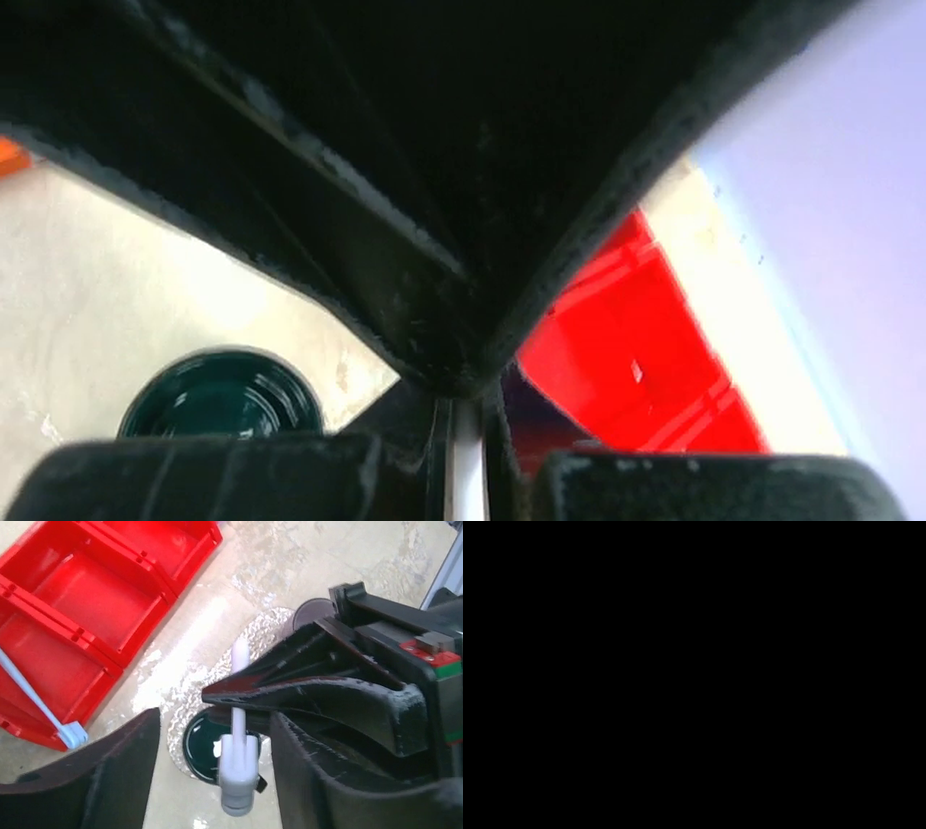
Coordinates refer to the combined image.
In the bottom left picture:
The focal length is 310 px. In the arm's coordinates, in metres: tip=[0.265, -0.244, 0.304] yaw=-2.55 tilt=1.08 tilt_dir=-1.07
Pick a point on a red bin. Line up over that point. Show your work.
Red bin: pixel (89, 590)
Going straight down, the gripper lands at: (206, 720)
Gap right in the image ≈ -0.142 m
Gap up in the image ≈ 0.192 m
Image right, in the arm's axes = (cos(yaw), sin(yaw)) = (cos(-2.55), sin(-2.55)) = (-0.830, -0.558)
Image up, in the arm's axes = (-sin(yaw), cos(yaw)) = (0.558, -0.830)
Move = gap right × image right + gap up × image up = -0.142 × (-0.830, -0.558) + 0.192 × (0.558, -0.830) = (0.225, -0.080) m
Goal = tip + move = (0.265, -0.244) + (0.225, -0.080) = (0.490, -0.324) m
Length of the move = √(0.225² + (-0.080)²) = 0.239 m
Lined up before moving (within 0.02 m)? 0.239 ≥ 0.02, so no
